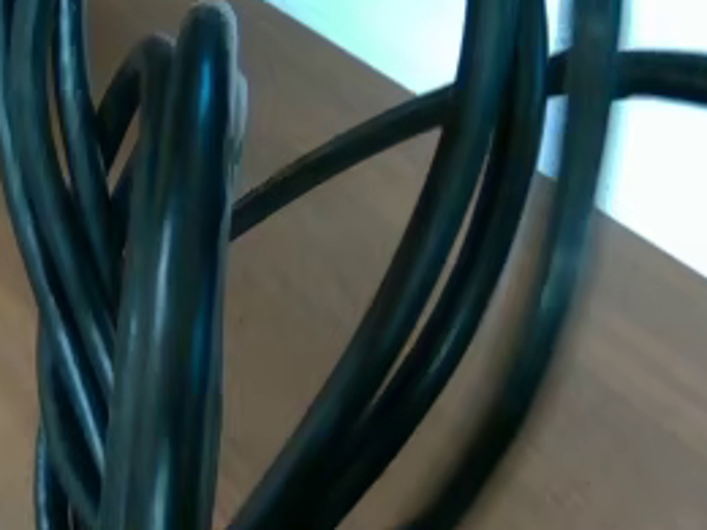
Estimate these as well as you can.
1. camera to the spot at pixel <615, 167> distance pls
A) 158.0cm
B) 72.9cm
B) 72.9cm
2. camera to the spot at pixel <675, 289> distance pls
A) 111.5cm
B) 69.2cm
B) 69.2cm
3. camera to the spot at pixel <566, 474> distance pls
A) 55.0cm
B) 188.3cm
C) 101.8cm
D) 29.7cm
A) 55.0cm
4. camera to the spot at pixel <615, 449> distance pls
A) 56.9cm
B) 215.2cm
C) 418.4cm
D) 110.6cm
A) 56.9cm
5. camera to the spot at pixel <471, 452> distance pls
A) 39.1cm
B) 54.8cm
B) 54.8cm
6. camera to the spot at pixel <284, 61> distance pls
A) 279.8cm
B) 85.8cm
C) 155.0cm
B) 85.8cm
